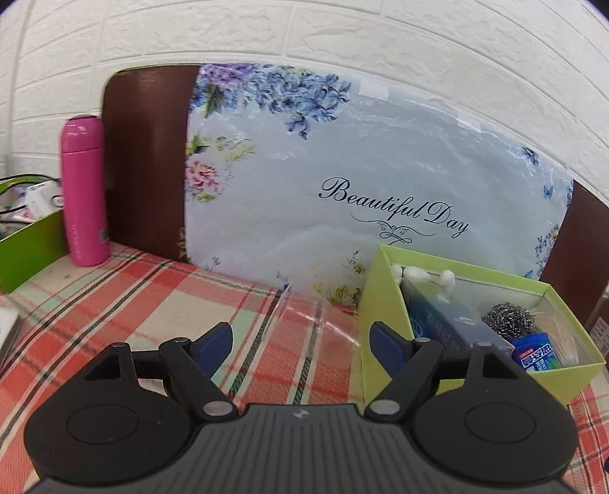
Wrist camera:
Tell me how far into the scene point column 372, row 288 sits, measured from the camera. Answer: The camera is separated from point column 372, row 288 by 0.277 m.
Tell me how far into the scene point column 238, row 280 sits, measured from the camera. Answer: The camera is separated from point column 238, row 280 by 0.342 m.
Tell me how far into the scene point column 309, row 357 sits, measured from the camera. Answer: The camera is separated from point column 309, row 357 by 0.249 m.
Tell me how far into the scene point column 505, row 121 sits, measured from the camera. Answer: The camera is separated from point column 505, row 121 by 0.238 m.
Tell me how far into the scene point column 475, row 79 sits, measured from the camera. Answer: The camera is separated from point column 475, row 79 by 0.225 m.
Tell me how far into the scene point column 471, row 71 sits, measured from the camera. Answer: The camera is separated from point column 471, row 71 by 0.222 m.
